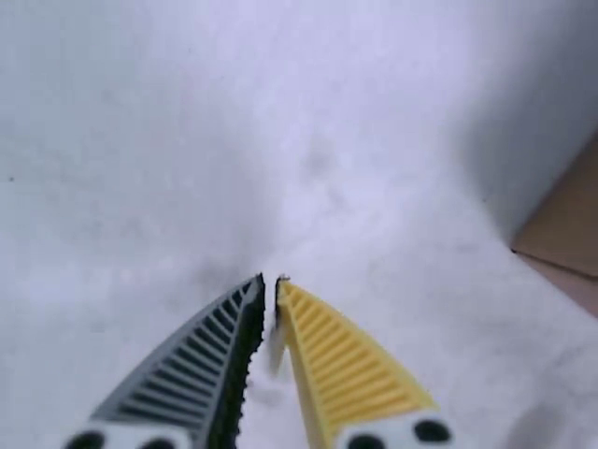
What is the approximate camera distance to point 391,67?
135mm

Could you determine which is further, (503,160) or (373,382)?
(503,160)

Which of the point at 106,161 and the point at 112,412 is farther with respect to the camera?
the point at 106,161

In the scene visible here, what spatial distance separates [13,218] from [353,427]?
11.7 cm

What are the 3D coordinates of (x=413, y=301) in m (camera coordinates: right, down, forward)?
(0.038, 0.026, 0.144)

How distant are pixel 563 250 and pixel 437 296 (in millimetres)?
40

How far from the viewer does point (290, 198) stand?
0.448 ft

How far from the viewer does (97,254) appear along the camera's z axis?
0.134 metres

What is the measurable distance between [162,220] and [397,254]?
0.255ft

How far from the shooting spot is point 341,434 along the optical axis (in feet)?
0.255

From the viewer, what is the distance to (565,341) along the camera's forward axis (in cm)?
15.0

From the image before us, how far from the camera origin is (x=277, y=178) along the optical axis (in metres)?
0.136

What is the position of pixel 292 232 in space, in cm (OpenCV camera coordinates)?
(-0.2, 0.2, 13.8)

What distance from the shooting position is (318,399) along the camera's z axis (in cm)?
8.8

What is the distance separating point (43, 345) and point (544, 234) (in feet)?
0.536

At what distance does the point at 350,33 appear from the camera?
0.436ft

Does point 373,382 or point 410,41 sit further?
point 410,41

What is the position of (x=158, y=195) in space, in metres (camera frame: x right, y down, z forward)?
(-0.045, -0.009, 0.133)

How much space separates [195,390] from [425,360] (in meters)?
0.089

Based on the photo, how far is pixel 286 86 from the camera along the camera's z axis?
0.436 feet
